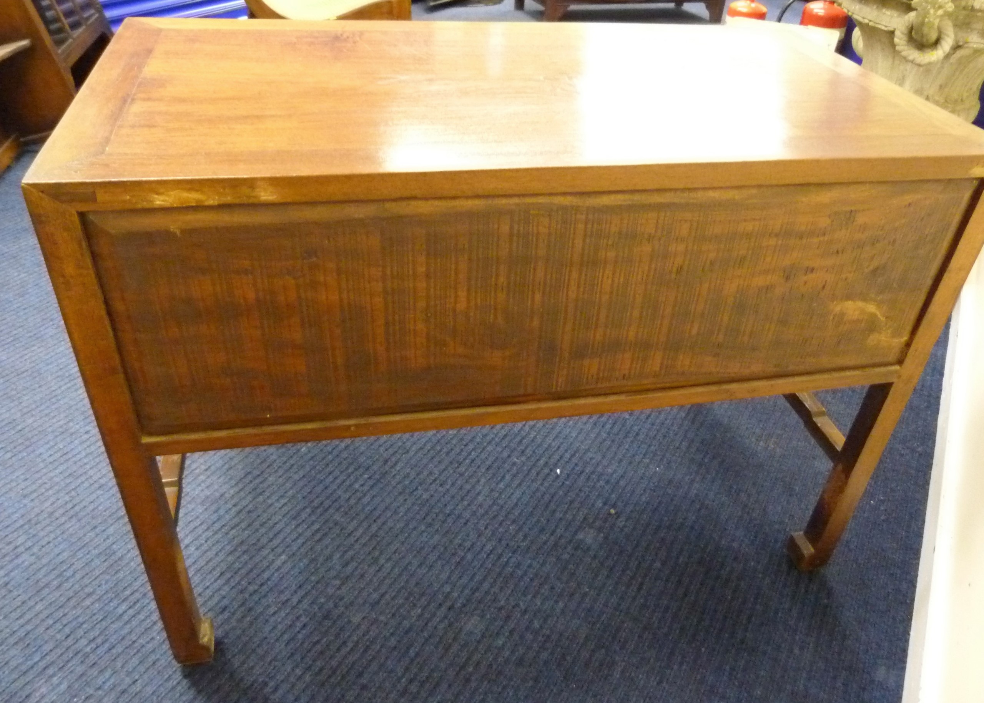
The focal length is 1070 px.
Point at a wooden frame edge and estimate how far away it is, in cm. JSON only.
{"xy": [508, 413], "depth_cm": 147.0}
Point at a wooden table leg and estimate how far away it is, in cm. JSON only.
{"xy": [118, 424], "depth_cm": 133.5}
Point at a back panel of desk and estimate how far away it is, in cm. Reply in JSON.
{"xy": [511, 297], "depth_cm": 136.6}
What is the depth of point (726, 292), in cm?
143.0
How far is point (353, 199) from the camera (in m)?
1.24
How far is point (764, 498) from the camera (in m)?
2.04
